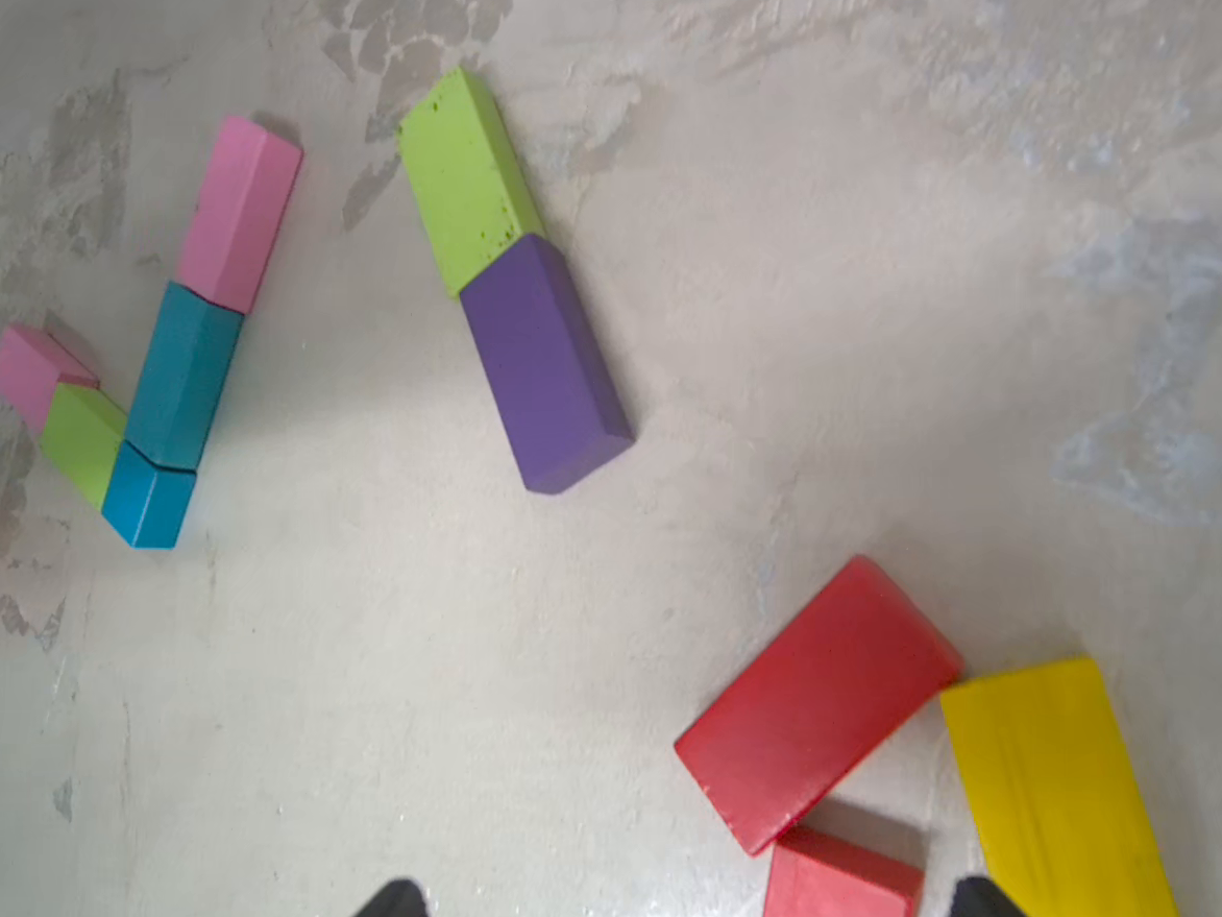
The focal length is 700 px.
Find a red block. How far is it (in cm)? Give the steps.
Pixel: (855, 662)
Edges: (708, 796), (915, 609)
Apparent span = √((915 - 708)² + (796 - 609)²) = 279 px
Real span ≈ 6.1 cm
Distance from the camera = focal length × real span / apparent span = 700 × 6.1 / 279 = 15.3 cm
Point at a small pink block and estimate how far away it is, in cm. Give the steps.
Pixel: (250, 176)
Edges: (199, 201), (279, 228)
Apparent span = √((279 - 199)² + (228 - 201)²) = 84 px
Real span ≈ 3.0 cm
Distance from the camera = focal length × real span / apparent span = 700 × 3.0 / 84 = 25.0 cm
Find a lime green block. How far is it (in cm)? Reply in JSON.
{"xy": [465, 176], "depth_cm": 20.5}
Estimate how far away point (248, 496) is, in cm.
26.5
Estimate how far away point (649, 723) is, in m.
0.186
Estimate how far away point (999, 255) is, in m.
0.155
